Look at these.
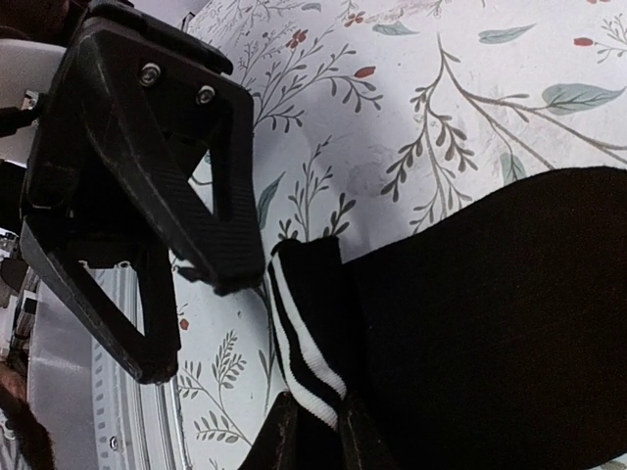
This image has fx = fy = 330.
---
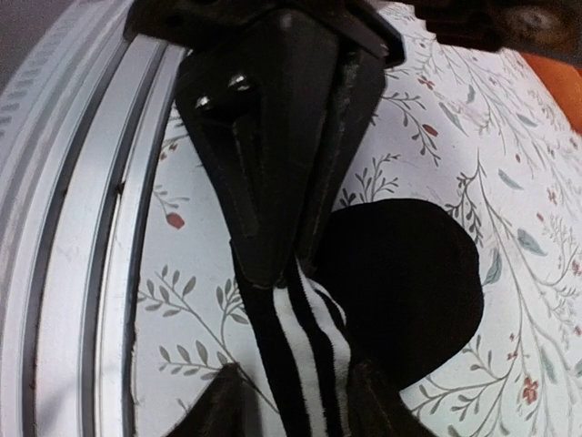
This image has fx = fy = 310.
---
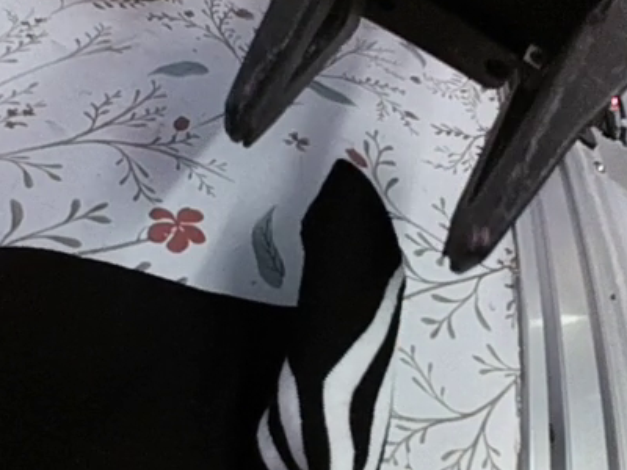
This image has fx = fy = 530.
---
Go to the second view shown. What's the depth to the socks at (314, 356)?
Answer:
About 0.086 meters from the camera.
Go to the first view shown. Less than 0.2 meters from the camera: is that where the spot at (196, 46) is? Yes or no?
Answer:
yes
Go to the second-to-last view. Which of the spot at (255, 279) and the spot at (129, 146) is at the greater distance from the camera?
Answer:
The spot at (129, 146).
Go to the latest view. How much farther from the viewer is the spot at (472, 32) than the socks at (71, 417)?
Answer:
Close to 0.042 meters.
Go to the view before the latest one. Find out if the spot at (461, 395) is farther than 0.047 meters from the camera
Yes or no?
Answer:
yes
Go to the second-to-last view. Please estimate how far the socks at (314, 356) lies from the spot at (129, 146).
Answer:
About 0.123 meters apart.
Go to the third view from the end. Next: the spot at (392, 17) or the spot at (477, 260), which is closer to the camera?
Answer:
The spot at (477, 260), by the look of it.
